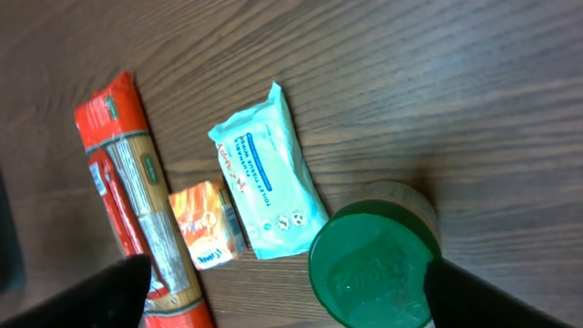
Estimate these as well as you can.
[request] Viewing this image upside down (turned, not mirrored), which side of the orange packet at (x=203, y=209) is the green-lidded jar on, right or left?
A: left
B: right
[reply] A: left
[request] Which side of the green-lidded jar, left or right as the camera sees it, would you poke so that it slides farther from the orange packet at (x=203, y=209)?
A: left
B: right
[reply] A: left
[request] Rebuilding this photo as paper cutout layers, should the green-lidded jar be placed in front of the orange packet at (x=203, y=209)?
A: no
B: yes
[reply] B: yes
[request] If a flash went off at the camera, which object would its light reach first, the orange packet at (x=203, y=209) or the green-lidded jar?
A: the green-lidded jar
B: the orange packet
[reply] A: the green-lidded jar
